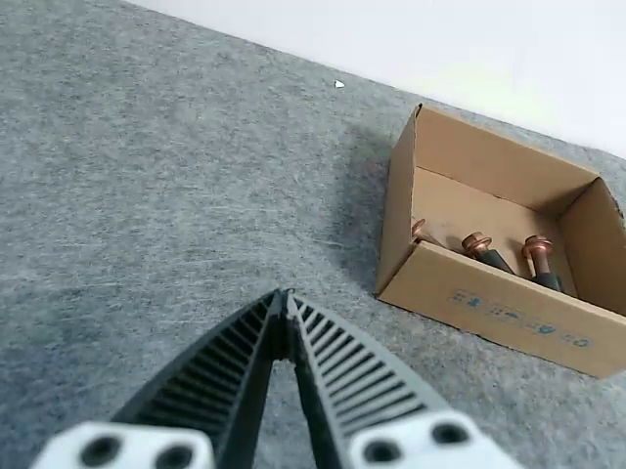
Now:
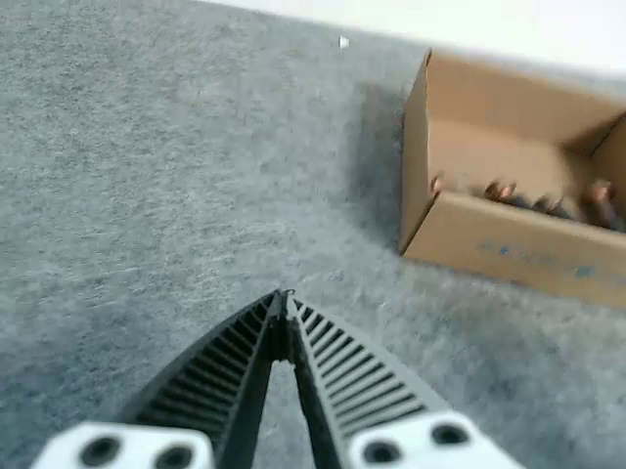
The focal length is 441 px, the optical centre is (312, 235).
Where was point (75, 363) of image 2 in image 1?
[42, 376]
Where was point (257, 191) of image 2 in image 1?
[244, 220]
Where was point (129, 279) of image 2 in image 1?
[107, 294]
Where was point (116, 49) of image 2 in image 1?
[119, 64]
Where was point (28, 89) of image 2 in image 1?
[26, 92]
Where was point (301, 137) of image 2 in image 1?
[291, 171]
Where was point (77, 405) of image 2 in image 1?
[39, 420]
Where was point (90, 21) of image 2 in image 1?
[95, 34]
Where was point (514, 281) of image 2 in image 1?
[480, 333]
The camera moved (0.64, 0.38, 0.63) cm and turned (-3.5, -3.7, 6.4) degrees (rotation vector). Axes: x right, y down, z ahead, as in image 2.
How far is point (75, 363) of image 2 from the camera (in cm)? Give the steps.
In image 1: (42, 376)
Lens distortion: small
Without the rotation = (42, 376) rotated by (3.5, 3.7, -6.4) degrees = (99, 368)
Parallax in x = 99 - 75 = 24 px
Pixels from centre = 99 - 312 = -213 px
Depth = (focal length * move right - pixels from centre * move ahead) / parallax = (441 * 0.64 - (-213) * 0.63) / 24 = (282.24 - (-134.19)) / 24 = 416.43 / 24 = 17.4 cm
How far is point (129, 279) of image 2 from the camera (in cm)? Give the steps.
In image 1: (107, 294)
Lens distortion: small
Without the rotation = (107, 294) rotated by (3.5, 3.7, -6.4) degrees = (148, 286)
Parallax in x = 148 - 129 = 19 px
Pixels from centre = 148 - 312 = -164 px
Depth = (focal length * move right - pixels from centre * move ahead) / parallax = (441 * 0.64 - (-164) * 0.63) / 19 = (282.24 - (-103.32)) / 19 = 385.56 / 19 = 20.3 cm
